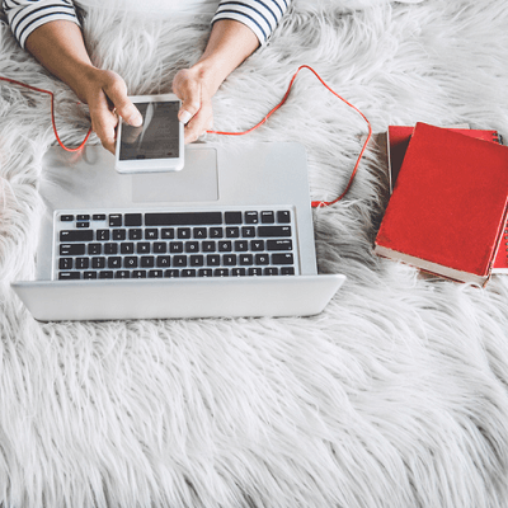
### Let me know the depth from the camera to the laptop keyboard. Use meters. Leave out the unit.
0.573

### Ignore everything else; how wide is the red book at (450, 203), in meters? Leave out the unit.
0.136

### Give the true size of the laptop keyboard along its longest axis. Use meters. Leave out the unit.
0.281

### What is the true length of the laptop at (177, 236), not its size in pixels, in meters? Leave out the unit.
0.321

